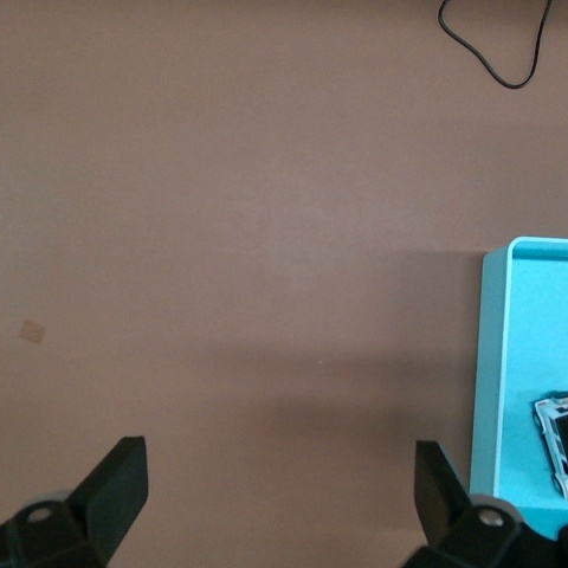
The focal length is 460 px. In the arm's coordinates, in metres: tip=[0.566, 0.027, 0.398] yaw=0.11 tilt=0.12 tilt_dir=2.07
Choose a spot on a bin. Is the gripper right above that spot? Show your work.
Bin: pixel (490, 356)
Where the gripper would land: (318, 335)
Gap right in the image ≈ 0.184 m
Gap up in the image ≈ -0.018 m
Image right, in the arm's axes = (cos(yaw), sin(yaw)) = (cos(0.11), sin(0.11)) = (0.994, 0.110)
Image up, in the arm's axes = (-sin(yaw), cos(yaw)) = (-0.110, 0.994)
Move = gap right × image right + gap up × image up = 0.184 × (0.994, 0.110) + (-0.018) × (-0.110, 0.994) = (0.185, 0.002) m
Target = tip + move = (0.566, 0.027) + (0.185, 0.002) = (0.751, 0.029) m
Distance to move = √(0.185² + 0.002²) = 0.185 m
Lined up (within 0.02 m)? 0.185 ≥ 0.02, so no
